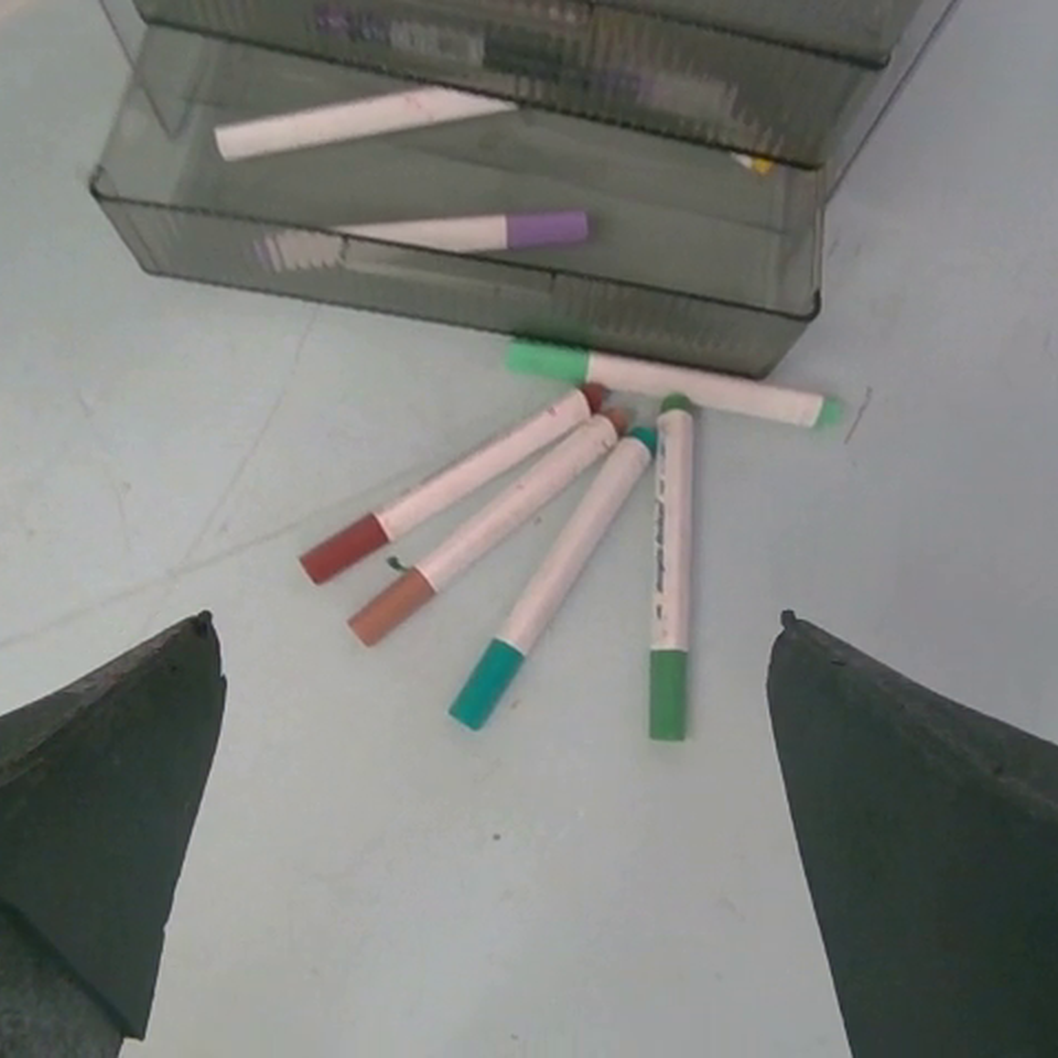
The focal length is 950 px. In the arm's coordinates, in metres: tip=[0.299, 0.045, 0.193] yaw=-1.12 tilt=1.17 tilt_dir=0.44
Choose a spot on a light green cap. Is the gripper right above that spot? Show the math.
Light green cap: pixel (556, 362)
Where the gripper would land: (482, 725)
Error right in the image ≈ 0.026 m
Error up in the image ≈ 0.129 m
Image right, in the arm's axes = (cos(yaw), sin(yaw)) = (cos(-1.12), sin(-1.12)) = (0.436, -0.900)
Image up, in the arm's axes = (-sin(yaw), cos(yaw)) = (0.900, 0.436)
Move = error right × image right + error up × image up = 0.026 × (0.436, -0.900) + 0.129 × (0.900, 0.436) = (0.127, 0.033) m
New position = tip + move = (0.299, 0.045) + (0.127, 0.033) = (0.426, 0.078) m
Length of the move = √(0.127² + 0.033²) = 0.131 m
Lined up (within 0.02 m)? 0.131 ≥ 0.02, so no
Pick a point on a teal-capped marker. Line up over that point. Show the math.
Teal-capped marker: pixel (583, 530)
Where the gripper would land: (482, 725)
Error right in the image ≈ 0.034 m
Error up in the image ≈ 0.067 m
Image right, in the arm's axes = (cos(yaw), sin(yaw)) = (cos(-1.12), sin(-1.12)) = (0.436, -0.900)
Image up, in the arm's axes = (-sin(yaw), cos(yaw)) = (0.900, 0.436)
Move = error right × image right + error up × image up = 0.034 × (0.436, -0.900) + 0.067 × (0.900, 0.436) = (0.075, -0.001) m
New position = tip + move = (0.299, 0.045) + (0.075, -0.001) = (0.374, 0.044) m
Length of the move = √(0.075² + (-0.001)²) = 0.075 m
Lined up before the move (within 0.02 m)? 0.075 ≥ 0.02, so no
